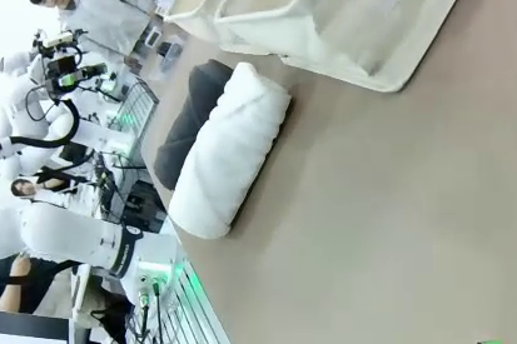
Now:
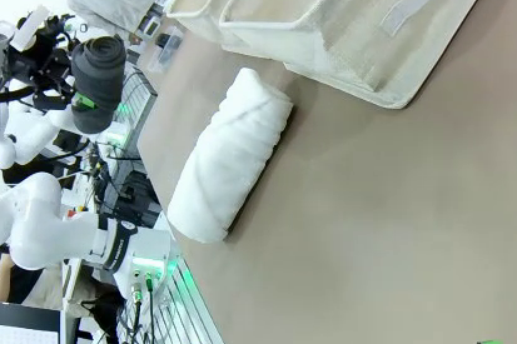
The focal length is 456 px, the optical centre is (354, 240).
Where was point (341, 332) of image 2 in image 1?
[343, 319]
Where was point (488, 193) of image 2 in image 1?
[487, 169]
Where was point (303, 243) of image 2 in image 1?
[304, 233]
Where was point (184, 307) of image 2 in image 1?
[192, 310]
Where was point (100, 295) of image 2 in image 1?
[110, 305]
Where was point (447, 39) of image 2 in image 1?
[440, 21]
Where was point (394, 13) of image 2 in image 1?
out of view
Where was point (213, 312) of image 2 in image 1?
[217, 308]
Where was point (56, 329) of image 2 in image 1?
[65, 337]
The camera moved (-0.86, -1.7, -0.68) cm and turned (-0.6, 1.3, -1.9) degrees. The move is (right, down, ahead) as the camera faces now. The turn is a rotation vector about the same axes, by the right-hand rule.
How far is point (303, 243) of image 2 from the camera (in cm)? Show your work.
Same point in image 1: (304, 233)
Lens distortion: small
Corrected for the turn = (304, 233) rotated by (0.6, -1.3, 1.9) degrees = (294, 226)
Shift in y = 226 - 243 = -17 px
Pixels from centre = 226 - 240 = -14 px
Depth = (focal length · move down - pixels from centre · move ahead) / shift = (456 · (-1.7) - (-14) · (-0.68)) / (-17) = (-775.2 - 9.52) / (-17) = -784.72 / (-17) = 46.2 cm
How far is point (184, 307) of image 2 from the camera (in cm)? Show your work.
Same point in image 1: (192, 310)
Lens distortion: too large to triangulate
Depth ≈ 92.7 cm
